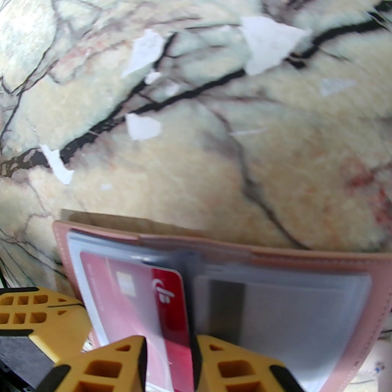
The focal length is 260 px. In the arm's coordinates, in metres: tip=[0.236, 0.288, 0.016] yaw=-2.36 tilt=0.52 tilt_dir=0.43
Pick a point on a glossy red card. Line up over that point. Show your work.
Glossy red card: at (165, 306)
Going straight down, the gripper lands at: (180, 321)
Gap right in the picture ≈ -0.006 m
Gap up in the picture ≈ 0.005 m
Picture right, in the arm's axes = (cos(yaw), sin(yaw)) = (cos(-2.36), sin(-2.36)) = (-0.710, -0.704)
Picture up, in the arm's axes = (-sin(yaw), cos(yaw)) = (0.704, -0.710)
Move = gap right · picture right + gap up · picture up = -0.006 · (-0.710, -0.704) + 0.005 · (0.704, -0.710) = (0.008, 0.001) m
New position = tip + move = (0.236, 0.288) + (0.008, 0.001) = (0.244, 0.289) m
Distance to move = √(0.008² + 0.001²) = 0.008 m
Lined up to begin with (within 0.02 m)? 0.008 < 0.02, so yes
